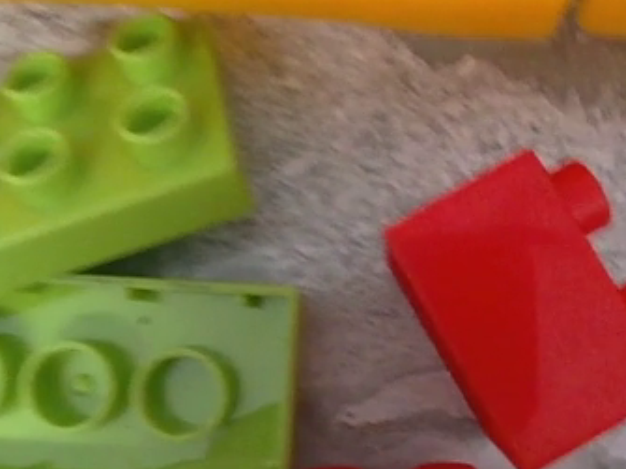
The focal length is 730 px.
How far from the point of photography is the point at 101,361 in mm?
100

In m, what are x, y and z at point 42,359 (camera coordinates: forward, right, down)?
(0.101, -0.037, 0.017)

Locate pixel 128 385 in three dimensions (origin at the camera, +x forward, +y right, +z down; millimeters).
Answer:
(103, -26, 22)

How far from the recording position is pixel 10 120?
0.342 ft

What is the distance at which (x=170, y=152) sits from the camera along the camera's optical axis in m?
0.094

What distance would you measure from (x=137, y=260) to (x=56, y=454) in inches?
1.23

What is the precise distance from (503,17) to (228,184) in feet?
0.127

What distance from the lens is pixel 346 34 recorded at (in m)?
0.117

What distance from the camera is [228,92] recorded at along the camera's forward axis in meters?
0.118

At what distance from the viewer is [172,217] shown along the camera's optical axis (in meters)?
0.098

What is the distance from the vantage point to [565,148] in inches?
4.36

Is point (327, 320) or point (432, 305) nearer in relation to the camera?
point (432, 305)

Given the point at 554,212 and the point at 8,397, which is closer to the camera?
the point at 554,212

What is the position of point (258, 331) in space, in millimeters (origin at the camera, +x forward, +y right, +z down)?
(101, -7, 14)

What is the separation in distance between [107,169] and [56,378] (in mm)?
31

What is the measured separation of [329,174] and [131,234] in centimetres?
3.2

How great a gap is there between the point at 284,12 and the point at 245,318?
0.132 feet

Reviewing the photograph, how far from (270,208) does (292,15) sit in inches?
1.28

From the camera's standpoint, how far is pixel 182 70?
0.333 feet

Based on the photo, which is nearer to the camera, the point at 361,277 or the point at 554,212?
the point at 554,212

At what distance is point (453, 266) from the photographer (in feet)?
0.263
